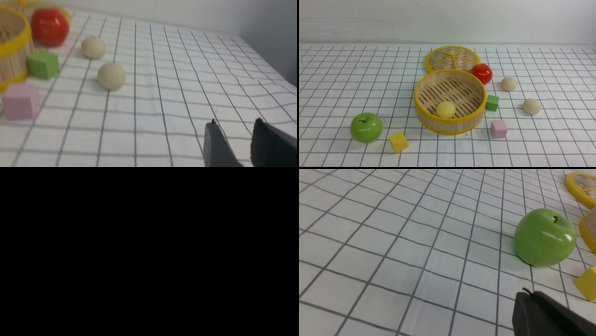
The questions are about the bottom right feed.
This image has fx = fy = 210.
the apple seen at column 545, row 237 est. width: 3.0 inches.
the apple seen at column 545, row 237 distance from viewpoint: 10.3 inches.
